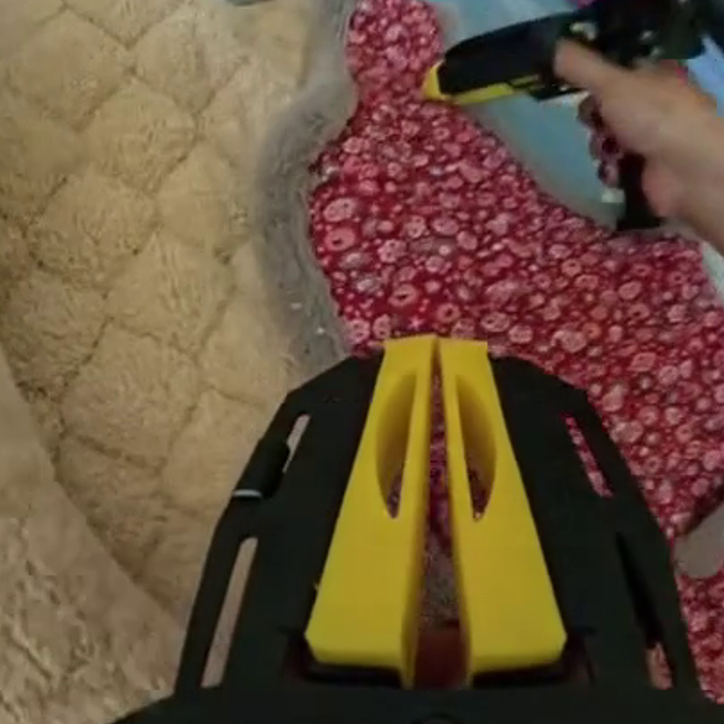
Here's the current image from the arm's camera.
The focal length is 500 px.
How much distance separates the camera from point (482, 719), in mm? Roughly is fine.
47 millimetres

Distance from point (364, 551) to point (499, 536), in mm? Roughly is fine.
21 millimetres

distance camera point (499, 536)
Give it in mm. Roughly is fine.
75 millimetres

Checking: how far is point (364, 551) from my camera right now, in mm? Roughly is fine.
76 millimetres

